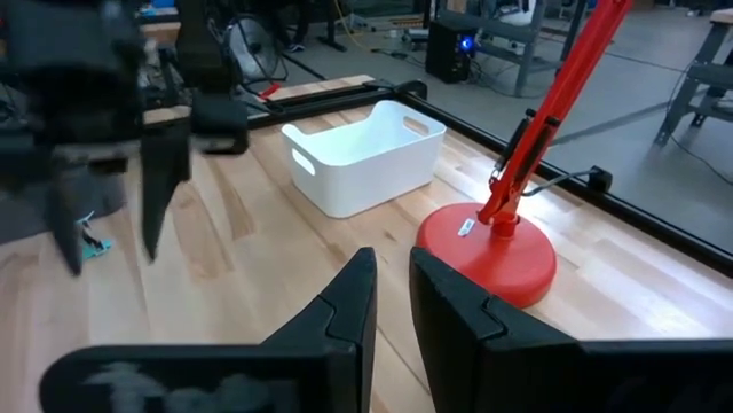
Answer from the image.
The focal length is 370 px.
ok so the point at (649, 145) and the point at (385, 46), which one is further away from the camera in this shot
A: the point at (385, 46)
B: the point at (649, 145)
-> A: the point at (385, 46)
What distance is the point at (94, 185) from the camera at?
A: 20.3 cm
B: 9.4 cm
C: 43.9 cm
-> C: 43.9 cm
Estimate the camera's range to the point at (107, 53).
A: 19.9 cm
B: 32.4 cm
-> A: 19.9 cm
